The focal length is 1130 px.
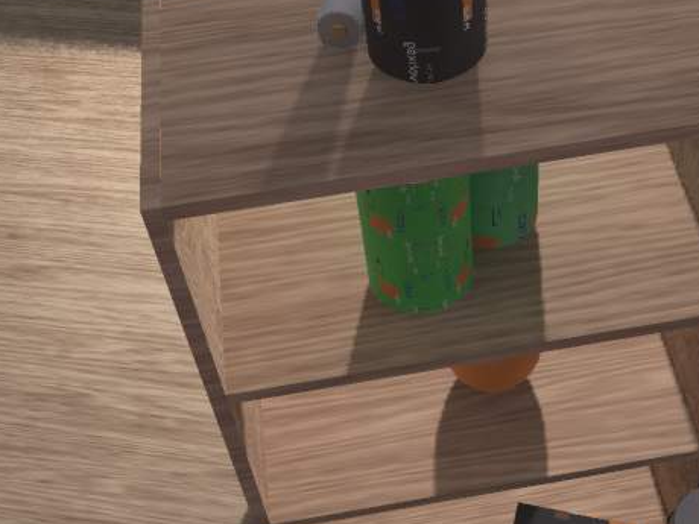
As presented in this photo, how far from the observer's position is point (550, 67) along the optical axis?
588 millimetres

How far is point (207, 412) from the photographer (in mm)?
1075

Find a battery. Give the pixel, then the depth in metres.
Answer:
(341,8), 0.597 metres

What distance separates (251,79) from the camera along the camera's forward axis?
60.7 centimetres

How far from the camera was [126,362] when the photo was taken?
112.4 centimetres

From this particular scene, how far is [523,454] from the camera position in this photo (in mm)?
809

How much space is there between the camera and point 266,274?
2.402 ft

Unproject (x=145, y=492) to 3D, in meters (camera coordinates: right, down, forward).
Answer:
(-0.181, 0.206, 1.027)

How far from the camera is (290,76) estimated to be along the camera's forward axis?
1.987 ft

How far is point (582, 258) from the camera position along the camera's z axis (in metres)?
0.711

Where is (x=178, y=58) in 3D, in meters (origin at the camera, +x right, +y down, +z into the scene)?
(-0.093, -0.111, 0.625)
